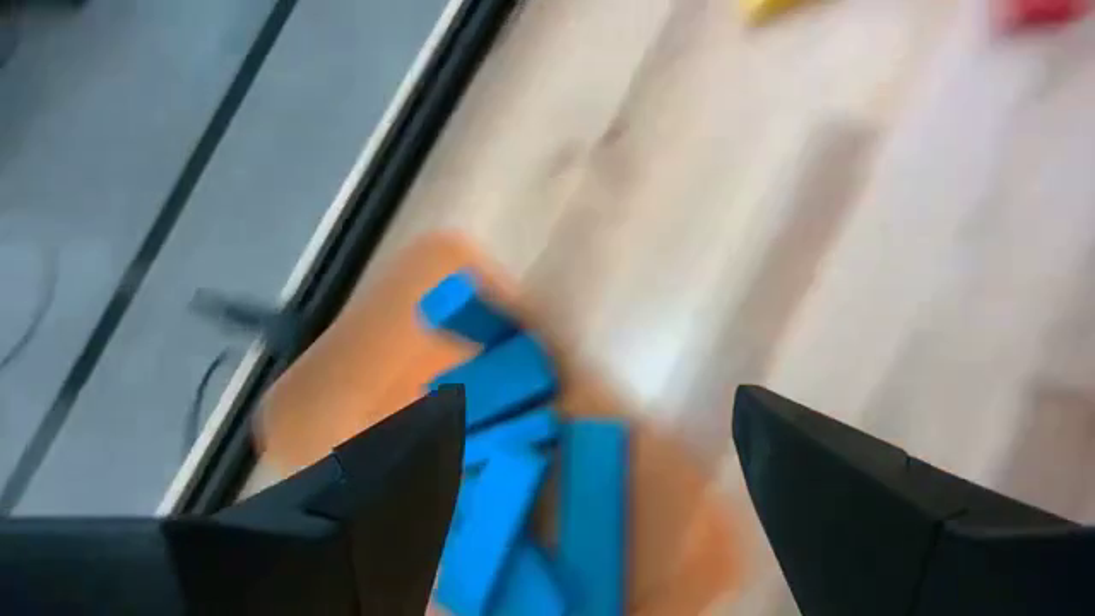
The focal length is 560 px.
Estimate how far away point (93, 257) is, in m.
1.668
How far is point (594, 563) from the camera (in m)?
0.242
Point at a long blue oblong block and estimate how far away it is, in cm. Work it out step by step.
Position in the image: (485, 538)
Opposite edges: (462, 519), (514, 542)
Span in the image = sqrt((514 - 462)^2 + (542 - 519)^2) = 57 px
Real span ≈ 2.5 cm
Depth = focal length * real span / span in the image = 560 * 2.5 / 57 = 24.6 cm
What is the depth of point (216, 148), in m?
1.568
